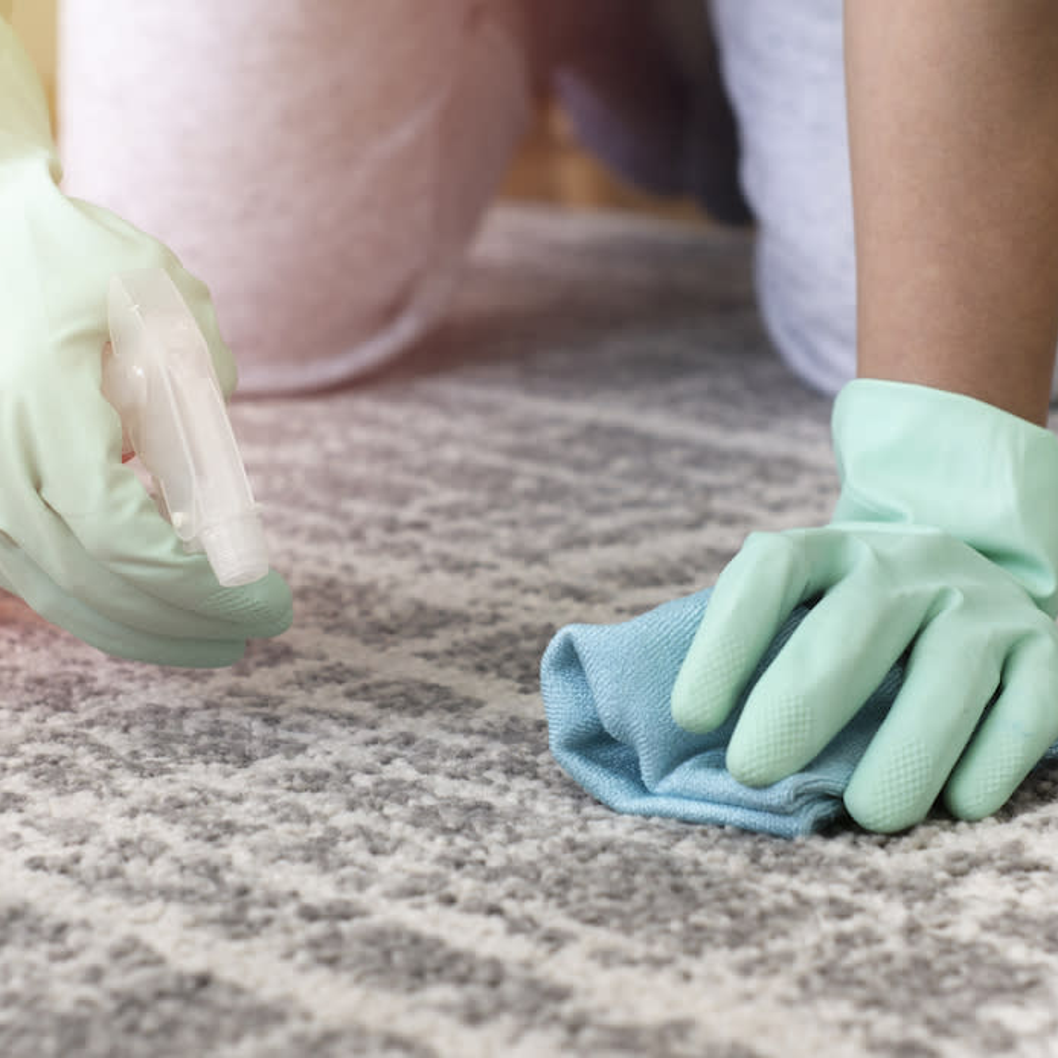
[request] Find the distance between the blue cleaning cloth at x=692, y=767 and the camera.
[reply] 0.915 meters
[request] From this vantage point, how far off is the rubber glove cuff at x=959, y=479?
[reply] 1.017 meters
